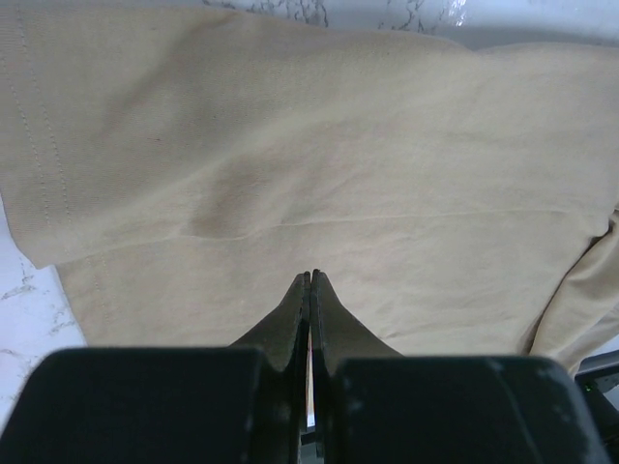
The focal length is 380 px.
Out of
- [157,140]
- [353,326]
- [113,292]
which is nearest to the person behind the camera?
[353,326]

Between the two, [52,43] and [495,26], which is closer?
[52,43]

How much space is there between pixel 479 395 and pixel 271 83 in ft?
0.467

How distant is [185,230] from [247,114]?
0.074m

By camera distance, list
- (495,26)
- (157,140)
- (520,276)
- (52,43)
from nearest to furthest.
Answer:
1. (52,43)
2. (157,140)
3. (495,26)
4. (520,276)

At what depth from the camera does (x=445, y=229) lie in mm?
251

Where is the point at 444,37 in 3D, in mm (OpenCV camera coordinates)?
(59, -89, 171)

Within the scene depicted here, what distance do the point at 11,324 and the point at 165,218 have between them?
4.23 inches

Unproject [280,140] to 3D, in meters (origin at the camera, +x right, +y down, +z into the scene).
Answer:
(-0.017, -0.044, 0.180)

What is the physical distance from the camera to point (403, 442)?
0.029m

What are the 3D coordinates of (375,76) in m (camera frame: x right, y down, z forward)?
(0.026, -0.066, 0.159)

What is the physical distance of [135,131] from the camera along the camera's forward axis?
14.8 cm

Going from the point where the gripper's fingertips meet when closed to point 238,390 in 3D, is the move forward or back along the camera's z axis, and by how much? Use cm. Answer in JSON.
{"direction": "back", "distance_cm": 11.7}

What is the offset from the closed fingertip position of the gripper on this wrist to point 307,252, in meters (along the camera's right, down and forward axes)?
(-0.003, -0.007, 0.082)

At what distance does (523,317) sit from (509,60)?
0.280 m

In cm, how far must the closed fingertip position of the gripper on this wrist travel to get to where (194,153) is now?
7.5

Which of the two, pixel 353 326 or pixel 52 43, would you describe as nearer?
pixel 353 326

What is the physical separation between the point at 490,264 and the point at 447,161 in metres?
0.123

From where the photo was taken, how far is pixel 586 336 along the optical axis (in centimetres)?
44.4

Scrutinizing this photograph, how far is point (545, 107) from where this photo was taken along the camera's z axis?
19.7cm

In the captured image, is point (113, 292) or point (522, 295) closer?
point (113, 292)

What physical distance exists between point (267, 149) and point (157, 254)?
0.083 m

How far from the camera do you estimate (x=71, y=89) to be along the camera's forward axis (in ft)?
0.436

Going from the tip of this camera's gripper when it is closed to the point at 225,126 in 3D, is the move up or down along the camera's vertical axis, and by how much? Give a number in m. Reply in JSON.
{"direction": "up", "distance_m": 0.063}

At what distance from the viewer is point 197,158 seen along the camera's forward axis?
0.166 metres

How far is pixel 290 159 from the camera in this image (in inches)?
7.42

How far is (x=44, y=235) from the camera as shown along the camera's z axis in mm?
162
